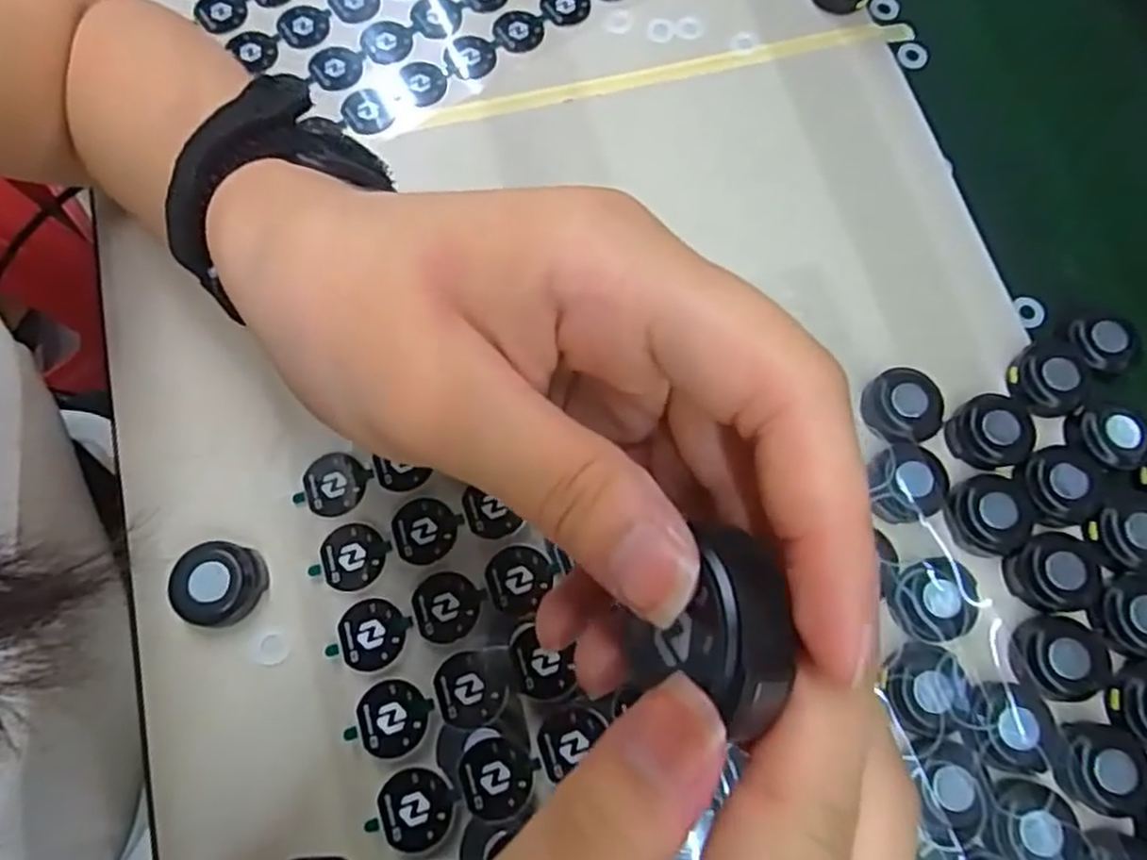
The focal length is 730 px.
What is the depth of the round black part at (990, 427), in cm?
28.7
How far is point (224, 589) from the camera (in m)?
0.25
